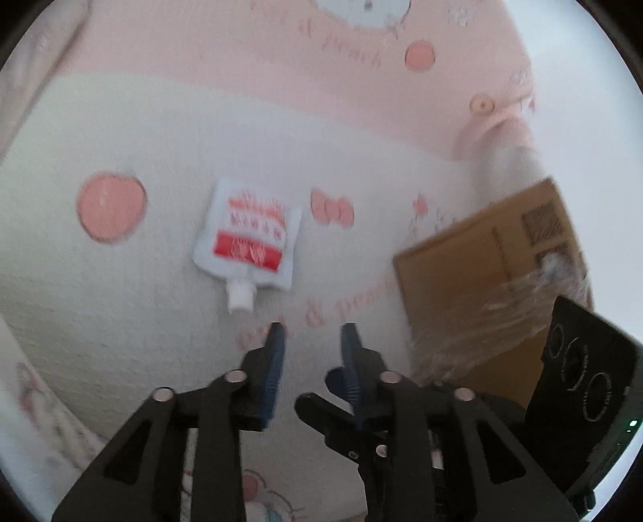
[request] depth of the white spouted pouch at (x=249, y=237)
A. 81 mm
B. 178 mm
[reply] B.
[request] What's the z-distance of the cardboard box at (x=494, y=281) from the camera?
A. 342 mm
B. 173 mm
[reply] B.
[request] How far into the scene is the pink-and-white printed bedspread at (x=169, y=329), counting from the camera?
A. 61 mm
B. 29 mm
C. 131 mm
D. 13 mm
[reply] C.
